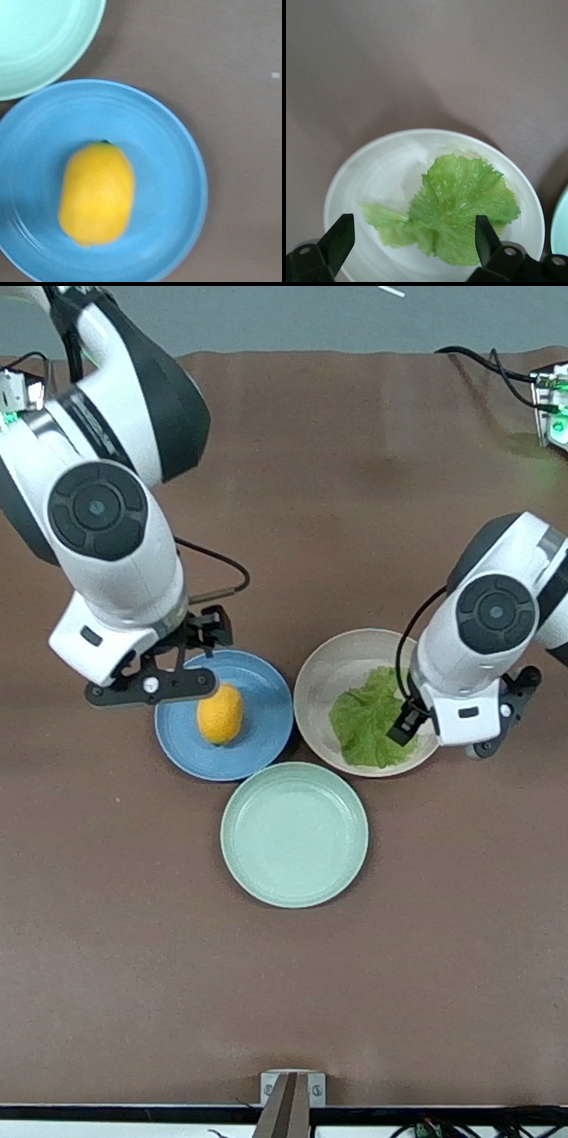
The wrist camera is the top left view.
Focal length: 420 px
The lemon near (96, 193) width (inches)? About 2.2in.
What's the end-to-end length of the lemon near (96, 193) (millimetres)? 84mm or so.
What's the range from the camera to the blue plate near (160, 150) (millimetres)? Approximately 368mm.
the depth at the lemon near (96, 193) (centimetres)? Estimated at 32.4cm.
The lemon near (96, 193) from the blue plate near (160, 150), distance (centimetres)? That's roughly 7.6cm.
